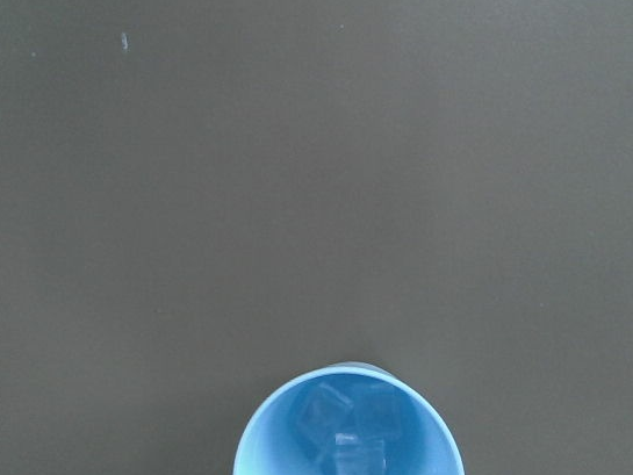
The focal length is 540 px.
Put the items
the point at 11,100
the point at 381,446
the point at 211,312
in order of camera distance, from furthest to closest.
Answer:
the point at 11,100
the point at 211,312
the point at 381,446

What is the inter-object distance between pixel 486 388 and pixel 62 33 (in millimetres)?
284

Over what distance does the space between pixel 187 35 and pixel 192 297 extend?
5.36 inches

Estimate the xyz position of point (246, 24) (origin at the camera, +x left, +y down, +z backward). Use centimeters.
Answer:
(3.6, -10.9, -27.7)

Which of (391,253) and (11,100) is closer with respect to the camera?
(391,253)

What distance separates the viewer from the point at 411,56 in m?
0.27

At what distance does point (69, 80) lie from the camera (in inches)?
11.22

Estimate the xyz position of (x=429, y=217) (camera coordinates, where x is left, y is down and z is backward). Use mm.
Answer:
(-54, -9, -260)

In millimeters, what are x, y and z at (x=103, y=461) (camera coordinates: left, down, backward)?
(107, 113, -267)

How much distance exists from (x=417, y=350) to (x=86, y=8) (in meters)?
0.25

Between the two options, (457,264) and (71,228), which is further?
(71,228)

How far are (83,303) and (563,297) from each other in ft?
0.78

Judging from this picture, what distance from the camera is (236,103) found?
27.4 centimetres

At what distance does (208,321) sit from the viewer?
267 millimetres

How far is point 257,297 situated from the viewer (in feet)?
0.87

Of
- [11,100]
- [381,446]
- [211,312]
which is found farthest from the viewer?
[11,100]

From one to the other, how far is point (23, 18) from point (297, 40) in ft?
0.50

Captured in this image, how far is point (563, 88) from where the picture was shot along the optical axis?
10.16 inches

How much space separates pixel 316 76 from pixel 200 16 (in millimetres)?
70

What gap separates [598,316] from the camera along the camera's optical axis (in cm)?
24.8

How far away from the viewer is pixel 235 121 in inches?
10.78

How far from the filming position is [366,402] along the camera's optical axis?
24.8 centimetres
